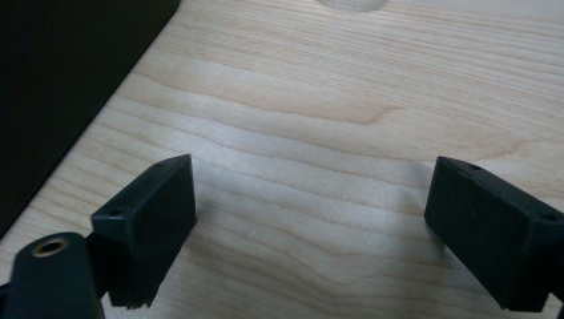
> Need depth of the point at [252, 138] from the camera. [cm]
approx. 11.5 centimetres
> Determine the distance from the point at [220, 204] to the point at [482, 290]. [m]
approx. 0.089 metres
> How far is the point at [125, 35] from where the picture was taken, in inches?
approx. 4.8 inches
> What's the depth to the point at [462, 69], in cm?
approx. 13.2 centimetres
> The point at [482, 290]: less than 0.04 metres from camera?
no
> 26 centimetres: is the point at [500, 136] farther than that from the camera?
no
